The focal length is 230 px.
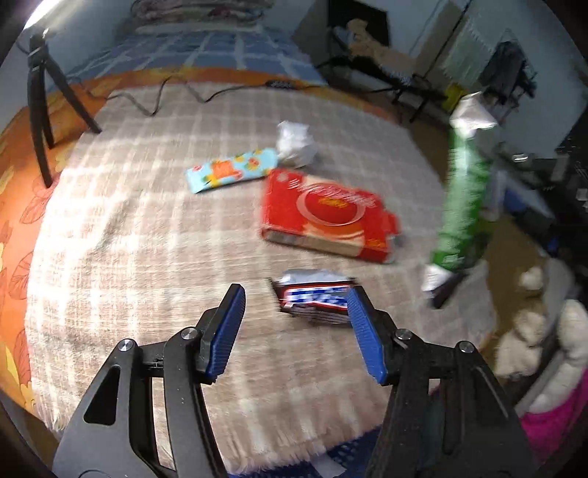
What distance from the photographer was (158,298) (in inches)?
5.85

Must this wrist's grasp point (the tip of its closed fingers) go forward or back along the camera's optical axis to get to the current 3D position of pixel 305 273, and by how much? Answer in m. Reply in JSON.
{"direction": "forward", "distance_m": 0.065}

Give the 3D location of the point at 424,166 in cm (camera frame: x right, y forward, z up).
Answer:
(28.2, 42.0, 14.4)

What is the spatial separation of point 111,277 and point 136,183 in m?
0.102

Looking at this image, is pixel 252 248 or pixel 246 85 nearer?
pixel 252 248

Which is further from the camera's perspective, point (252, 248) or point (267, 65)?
point (267, 65)

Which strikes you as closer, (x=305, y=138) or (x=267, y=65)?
(x=305, y=138)

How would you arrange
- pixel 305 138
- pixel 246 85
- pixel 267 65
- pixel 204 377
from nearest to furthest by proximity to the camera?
pixel 204 377, pixel 305 138, pixel 246 85, pixel 267 65

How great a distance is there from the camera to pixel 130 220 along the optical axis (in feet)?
0.557

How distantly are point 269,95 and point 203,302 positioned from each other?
0.355 m

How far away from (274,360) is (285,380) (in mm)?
19

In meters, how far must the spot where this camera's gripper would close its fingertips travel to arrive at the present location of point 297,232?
0.076

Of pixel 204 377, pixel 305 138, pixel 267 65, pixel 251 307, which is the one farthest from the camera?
pixel 267 65

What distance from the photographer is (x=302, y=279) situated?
185 mm

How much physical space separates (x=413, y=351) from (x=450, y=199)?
0.345 feet

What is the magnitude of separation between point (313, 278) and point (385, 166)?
0.840ft

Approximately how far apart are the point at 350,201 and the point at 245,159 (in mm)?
123

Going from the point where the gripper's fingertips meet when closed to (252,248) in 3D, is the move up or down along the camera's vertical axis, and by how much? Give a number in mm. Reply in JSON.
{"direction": "up", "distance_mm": 21}

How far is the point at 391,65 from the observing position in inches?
38.17

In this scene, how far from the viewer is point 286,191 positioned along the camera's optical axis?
0.712 ft

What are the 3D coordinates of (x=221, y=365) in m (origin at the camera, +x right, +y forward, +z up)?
(-0.026, 0.068, -0.048)

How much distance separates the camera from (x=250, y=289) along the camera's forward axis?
0.178 metres

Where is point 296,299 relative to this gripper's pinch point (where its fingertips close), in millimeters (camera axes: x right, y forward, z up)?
(1, 38, -16)

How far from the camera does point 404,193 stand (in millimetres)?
327

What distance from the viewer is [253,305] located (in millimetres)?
172

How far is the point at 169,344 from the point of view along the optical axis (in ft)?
0.212

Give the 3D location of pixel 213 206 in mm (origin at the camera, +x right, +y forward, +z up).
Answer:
(-77, 206, 25)
